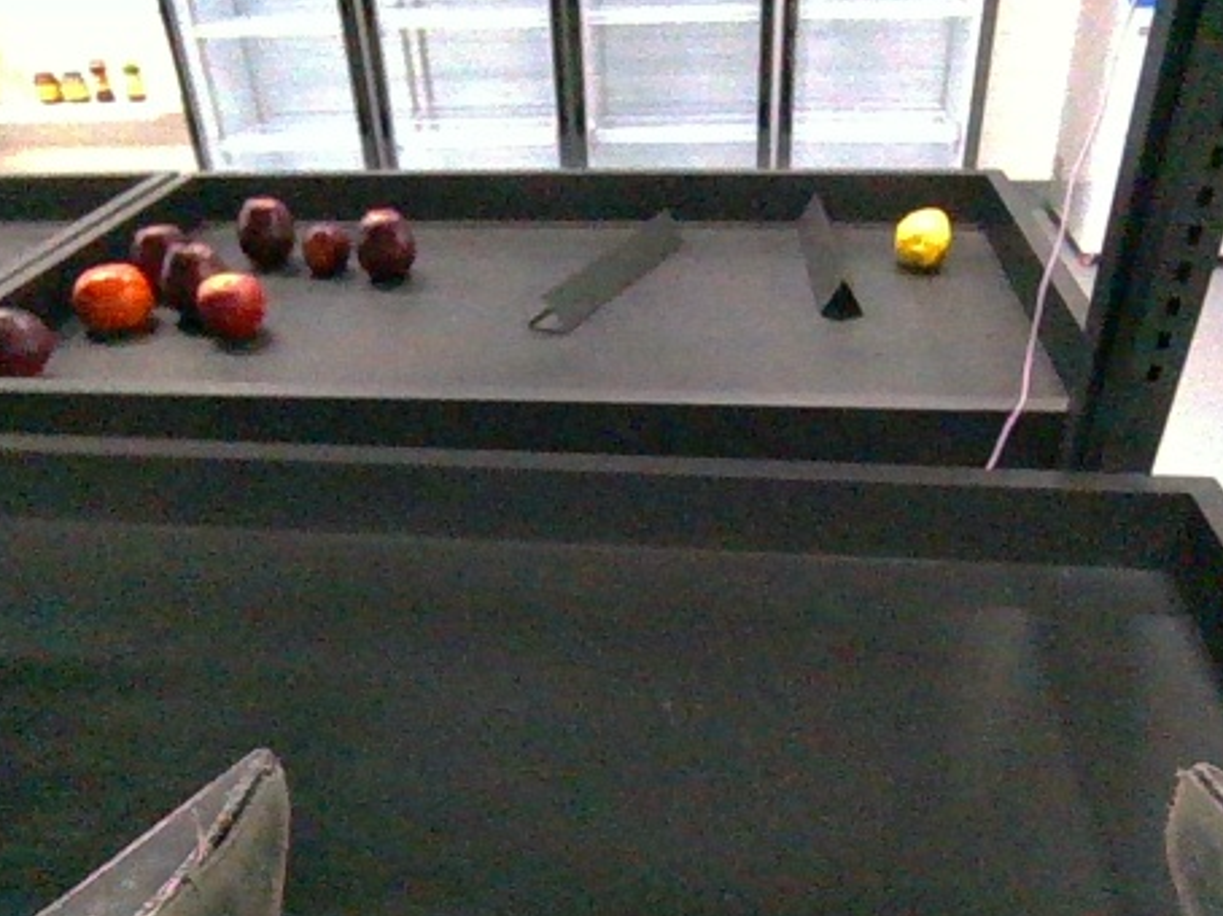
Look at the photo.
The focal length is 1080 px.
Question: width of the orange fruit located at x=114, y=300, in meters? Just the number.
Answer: 0.09

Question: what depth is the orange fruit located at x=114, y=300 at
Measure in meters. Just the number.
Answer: 1.25

